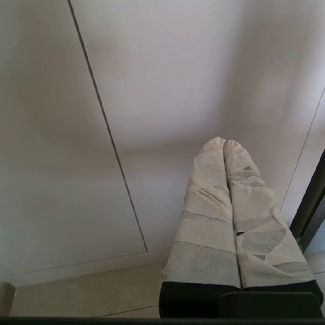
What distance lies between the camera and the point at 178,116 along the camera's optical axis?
0.601 meters

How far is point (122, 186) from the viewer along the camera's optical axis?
74.7cm

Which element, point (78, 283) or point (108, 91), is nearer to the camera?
point (108, 91)

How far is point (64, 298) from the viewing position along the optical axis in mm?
1096

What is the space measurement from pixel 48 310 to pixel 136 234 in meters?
0.445

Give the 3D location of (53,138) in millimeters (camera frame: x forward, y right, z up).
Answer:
(600, -209, 48)

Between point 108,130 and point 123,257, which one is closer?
point 108,130

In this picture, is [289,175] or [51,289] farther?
[51,289]

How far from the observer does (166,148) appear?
0.667m

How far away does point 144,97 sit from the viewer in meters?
0.556

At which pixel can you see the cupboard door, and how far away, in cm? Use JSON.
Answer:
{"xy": [197, 81], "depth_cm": 54.4}

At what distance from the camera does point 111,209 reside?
81.4cm

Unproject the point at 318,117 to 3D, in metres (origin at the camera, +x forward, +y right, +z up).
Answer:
(0.652, 0.364, 0.106)

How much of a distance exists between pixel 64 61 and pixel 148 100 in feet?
0.504

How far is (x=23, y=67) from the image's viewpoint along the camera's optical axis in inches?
19.13

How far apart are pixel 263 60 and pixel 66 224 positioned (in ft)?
2.137

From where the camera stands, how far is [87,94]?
0.537m

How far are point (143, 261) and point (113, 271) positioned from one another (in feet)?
0.411
